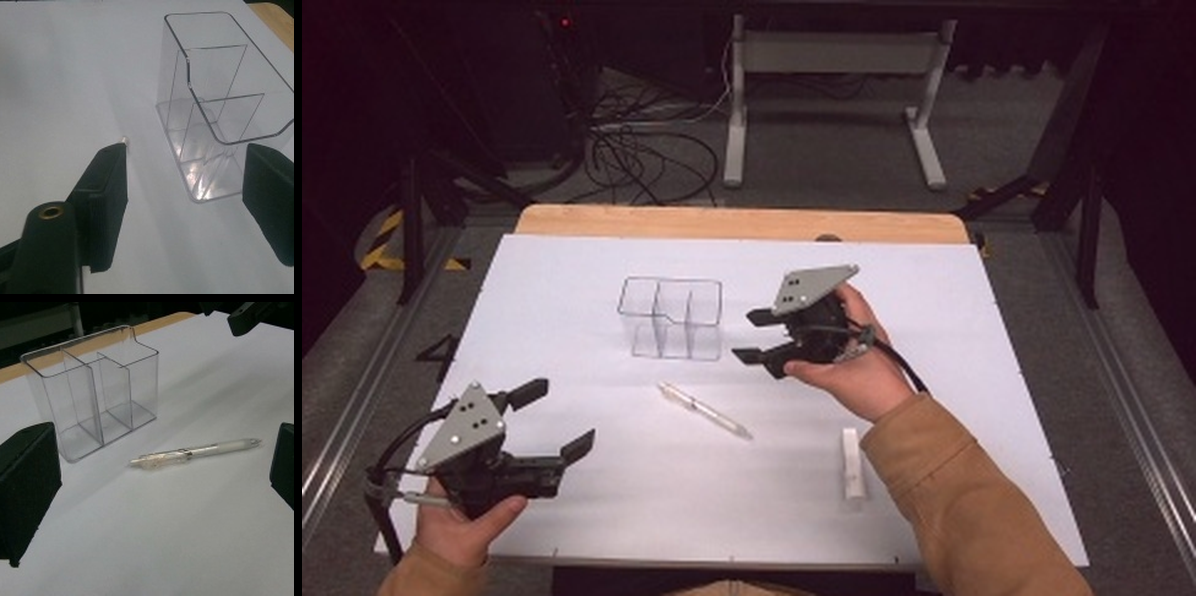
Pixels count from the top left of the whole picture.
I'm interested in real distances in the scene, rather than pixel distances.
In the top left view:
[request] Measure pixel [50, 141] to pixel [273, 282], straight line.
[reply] Approximately 8.9 in.
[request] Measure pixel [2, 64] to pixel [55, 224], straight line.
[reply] Approximately 12.7 in.
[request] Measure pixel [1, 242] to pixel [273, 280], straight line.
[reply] Approximately 8.2 in.
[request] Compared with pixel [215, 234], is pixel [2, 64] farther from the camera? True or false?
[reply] True.
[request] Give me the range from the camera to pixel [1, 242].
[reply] Approximately 8.0 in.
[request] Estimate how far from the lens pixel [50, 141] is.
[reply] Approximately 10.3 in.
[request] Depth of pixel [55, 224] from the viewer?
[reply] Approximately 2.4 in.
